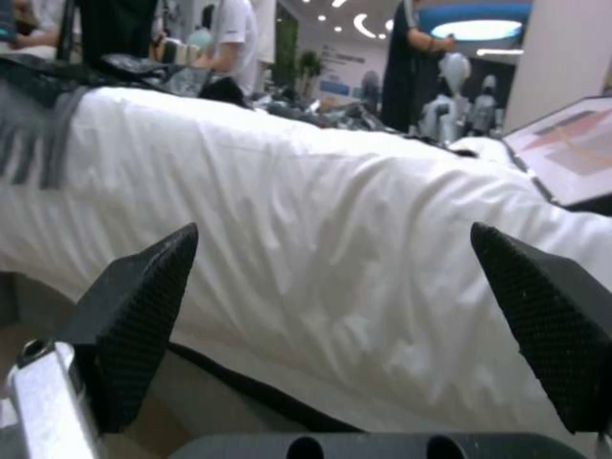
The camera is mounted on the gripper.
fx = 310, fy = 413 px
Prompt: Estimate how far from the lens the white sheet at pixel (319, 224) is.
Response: about 38.8 centimeters

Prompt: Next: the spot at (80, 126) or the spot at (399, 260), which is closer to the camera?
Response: the spot at (399, 260)

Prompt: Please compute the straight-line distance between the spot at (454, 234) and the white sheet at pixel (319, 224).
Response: about 15.5 centimeters

